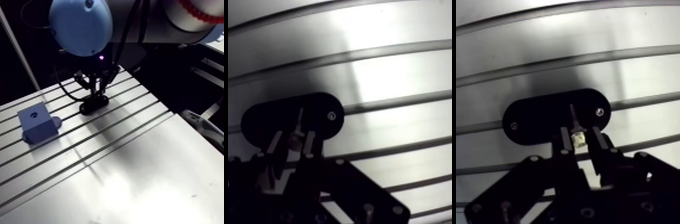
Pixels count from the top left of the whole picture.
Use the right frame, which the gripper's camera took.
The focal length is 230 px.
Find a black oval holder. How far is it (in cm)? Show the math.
Pixel: (544, 117)
Opposite edges: (502, 126), (610, 107)
Size in pixels = sqrt((610 - 502)**2 + (126 - 107)**2) = 110 px
Physical size ~ 10.3 cm
Depth = focal length * physical size / size in pixels = 230 * 10.3 / 110 = 21.5 cm
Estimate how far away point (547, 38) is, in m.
0.20
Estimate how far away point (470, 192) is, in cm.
25.8
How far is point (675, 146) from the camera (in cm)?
23.1
